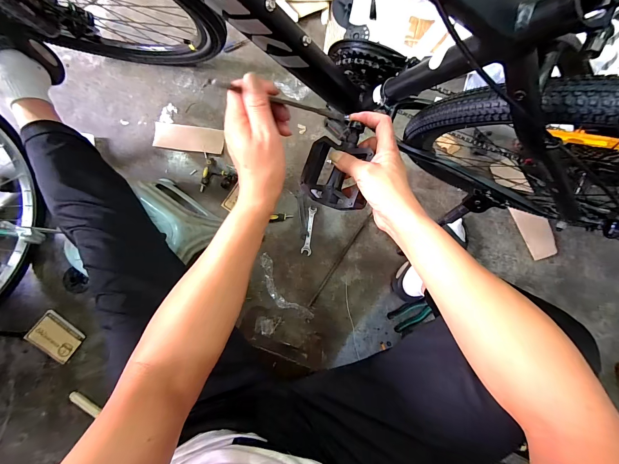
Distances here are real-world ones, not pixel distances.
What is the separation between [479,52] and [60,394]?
118.0 centimetres

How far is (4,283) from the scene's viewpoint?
2.436ft

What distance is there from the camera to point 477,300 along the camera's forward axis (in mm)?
288

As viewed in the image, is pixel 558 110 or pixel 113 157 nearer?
pixel 558 110

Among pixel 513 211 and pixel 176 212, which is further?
pixel 513 211

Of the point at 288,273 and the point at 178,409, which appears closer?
the point at 178,409

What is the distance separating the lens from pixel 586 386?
0.798ft

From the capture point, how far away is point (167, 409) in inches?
10.82

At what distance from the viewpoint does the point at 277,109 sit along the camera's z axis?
0.341 meters

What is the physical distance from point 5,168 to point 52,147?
46.0 centimetres

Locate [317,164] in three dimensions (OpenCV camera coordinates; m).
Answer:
(0.012, -0.097, 0.411)

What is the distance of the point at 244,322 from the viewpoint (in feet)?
2.311

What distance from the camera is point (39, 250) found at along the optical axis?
0.808 metres

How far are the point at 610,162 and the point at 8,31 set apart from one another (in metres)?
1.121

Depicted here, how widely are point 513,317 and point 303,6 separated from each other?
3.129ft

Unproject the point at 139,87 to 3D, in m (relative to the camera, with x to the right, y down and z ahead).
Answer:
(-0.510, -0.435, 0.857)

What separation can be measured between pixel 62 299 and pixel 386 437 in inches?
36.45

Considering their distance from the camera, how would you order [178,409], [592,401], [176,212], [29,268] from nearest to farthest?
[592,401]
[178,409]
[176,212]
[29,268]

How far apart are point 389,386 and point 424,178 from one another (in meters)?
0.603

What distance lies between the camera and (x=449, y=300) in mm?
306

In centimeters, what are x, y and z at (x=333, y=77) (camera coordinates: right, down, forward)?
(3.8, -24.1, 44.6)

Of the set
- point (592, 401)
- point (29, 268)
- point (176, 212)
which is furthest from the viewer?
point (29, 268)

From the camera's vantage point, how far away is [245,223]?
32.3 centimetres
